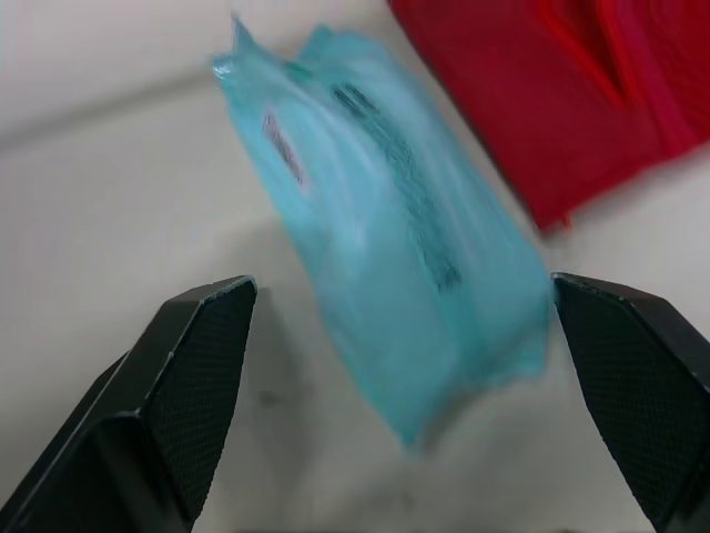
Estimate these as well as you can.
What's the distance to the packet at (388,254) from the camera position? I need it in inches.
3.5

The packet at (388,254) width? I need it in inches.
1.8

